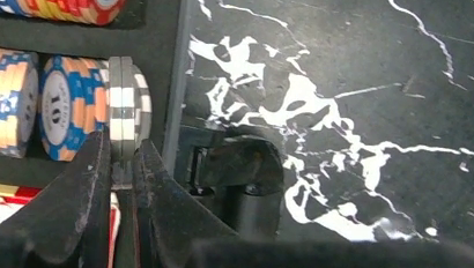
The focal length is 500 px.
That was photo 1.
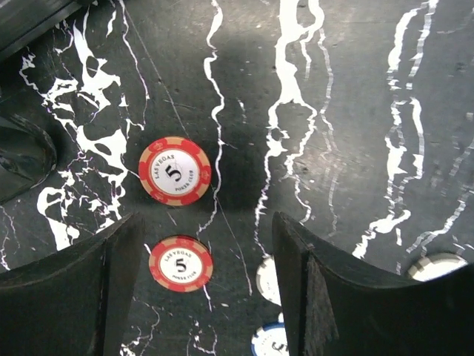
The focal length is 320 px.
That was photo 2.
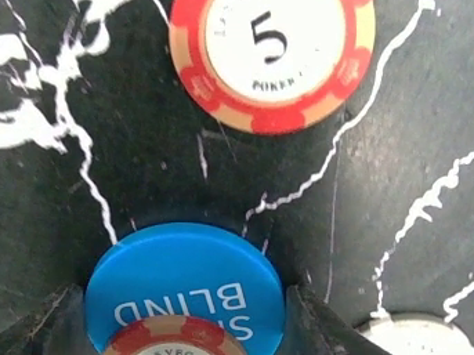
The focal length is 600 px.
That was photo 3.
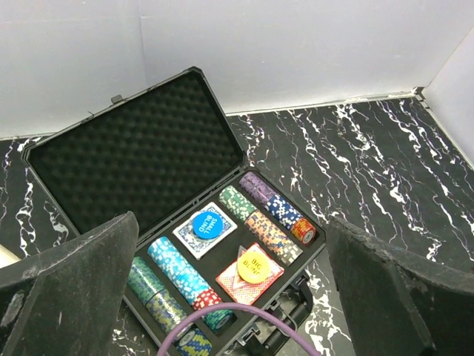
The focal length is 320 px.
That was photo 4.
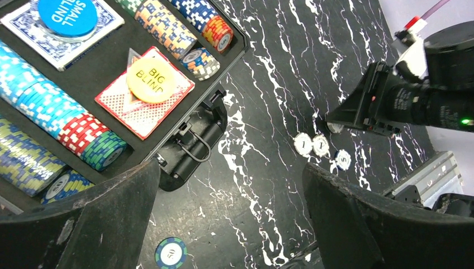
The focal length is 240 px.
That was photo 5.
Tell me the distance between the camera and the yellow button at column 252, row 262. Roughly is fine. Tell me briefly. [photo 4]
50 cm, roughly.
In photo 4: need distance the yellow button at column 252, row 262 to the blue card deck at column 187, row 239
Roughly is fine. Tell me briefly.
It's about 11 cm.
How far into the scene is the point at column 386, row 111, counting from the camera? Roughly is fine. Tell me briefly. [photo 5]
It's 35 cm away.
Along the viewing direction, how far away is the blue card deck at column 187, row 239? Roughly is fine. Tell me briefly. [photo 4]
About 53 cm.
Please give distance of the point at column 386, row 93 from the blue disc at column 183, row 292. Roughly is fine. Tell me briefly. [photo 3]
Looks like 6 cm.
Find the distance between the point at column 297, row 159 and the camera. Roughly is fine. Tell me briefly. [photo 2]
Around 18 cm.
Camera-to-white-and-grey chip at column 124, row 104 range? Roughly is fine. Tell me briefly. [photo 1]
Maybe 13 cm.
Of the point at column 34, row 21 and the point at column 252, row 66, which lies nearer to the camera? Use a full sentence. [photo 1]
The point at column 34, row 21 is closer to the camera.
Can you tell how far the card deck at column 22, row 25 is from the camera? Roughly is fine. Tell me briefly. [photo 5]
Its depth is about 23 cm.
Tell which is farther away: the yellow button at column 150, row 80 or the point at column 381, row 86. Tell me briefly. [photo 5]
The farther one is the point at column 381, row 86.
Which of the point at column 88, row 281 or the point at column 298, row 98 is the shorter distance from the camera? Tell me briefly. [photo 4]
That would be the point at column 88, row 281.
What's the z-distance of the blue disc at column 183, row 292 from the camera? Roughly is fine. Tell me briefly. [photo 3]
14 cm from the camera.
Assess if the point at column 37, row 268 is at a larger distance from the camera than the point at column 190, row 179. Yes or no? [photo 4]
No.
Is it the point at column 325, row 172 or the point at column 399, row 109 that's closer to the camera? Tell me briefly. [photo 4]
The point at column 325, row 172 sits closer.
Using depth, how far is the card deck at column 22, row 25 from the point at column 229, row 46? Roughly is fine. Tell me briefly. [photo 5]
~24 cm
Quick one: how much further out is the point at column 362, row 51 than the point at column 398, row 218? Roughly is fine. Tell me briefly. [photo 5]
47 cm, approximately.
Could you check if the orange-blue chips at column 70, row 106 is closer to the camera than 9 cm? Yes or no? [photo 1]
No.
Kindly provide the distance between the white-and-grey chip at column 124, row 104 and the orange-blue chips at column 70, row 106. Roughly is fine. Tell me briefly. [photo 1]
That's roughly 5 cm.
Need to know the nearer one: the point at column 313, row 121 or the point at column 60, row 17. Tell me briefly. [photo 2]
Closer: the point at column 60, row 17
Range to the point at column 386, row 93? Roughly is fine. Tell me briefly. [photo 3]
13 cm or so.
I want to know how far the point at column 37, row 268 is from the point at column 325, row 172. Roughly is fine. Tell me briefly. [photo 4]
About 68 cm apart.
